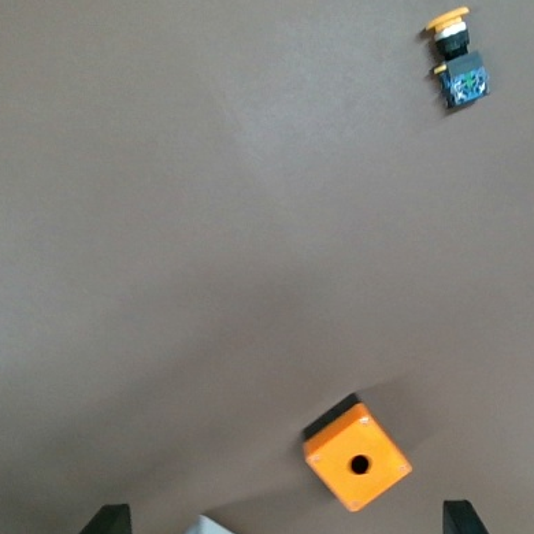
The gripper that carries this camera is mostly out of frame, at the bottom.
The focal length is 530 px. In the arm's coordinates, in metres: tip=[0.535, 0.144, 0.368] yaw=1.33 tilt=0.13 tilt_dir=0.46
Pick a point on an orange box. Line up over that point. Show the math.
Orange box: pixel (359, 462)
Spot straight below the gripper: (274, 300)
Gap right in the image ≈ 0.076 m
Gap up in the image ≈ -0.155 m
Image right, in the arm's axes = (cos(yaw), sin(yaw)) = (cos(1.33), sin(1.33)) = (0.238, 0.971)
Image up, in the arm's axes = (-sin(yaw), cos(yaw)) = (-0.971, 0.238)
Move = gap right × image right + gap up × image up = 0.076 × (0.238, 0.971) + (-0.155) × (-0.971, 0.238) = (0.169, 0.037) m
Target = tip + move = (0.535, 0.144) + (0.169, 0.037) = (0.704, 0.181) m
Length of the move = √(0.169² + 0.037²) = 0.173 m
Already lined up (within 0.02 m)? 0.173 ≥ 0.02, so no
